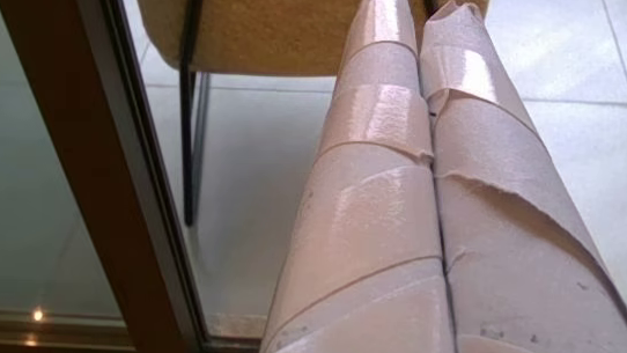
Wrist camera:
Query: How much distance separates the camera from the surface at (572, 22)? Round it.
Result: 195 centimetres.
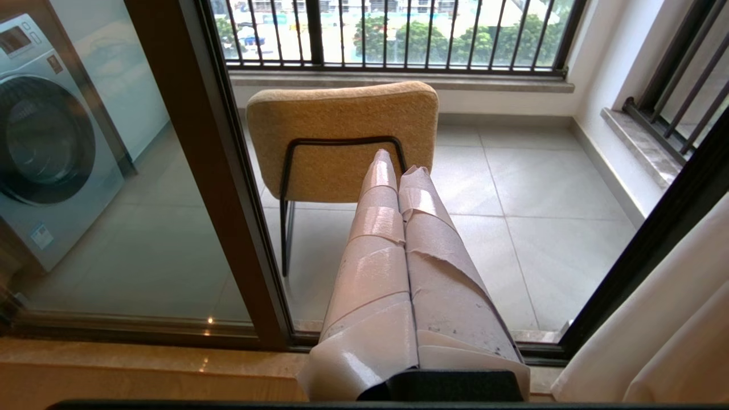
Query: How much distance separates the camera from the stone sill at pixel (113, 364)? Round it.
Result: 130 centimetres.
